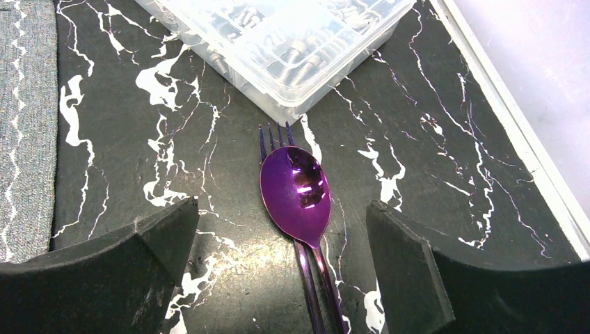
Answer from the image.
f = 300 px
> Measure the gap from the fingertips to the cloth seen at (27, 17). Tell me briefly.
Measured from the fingertips, the cloth is 8.8 inches away.
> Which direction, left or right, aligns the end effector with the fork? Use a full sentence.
To reach the fork, the hand has to go right.
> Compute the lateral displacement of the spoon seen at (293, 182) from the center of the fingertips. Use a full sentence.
I need to move sideways to line up with the spoon seen at (293, 182), and the move is 0.3 inches to the right.
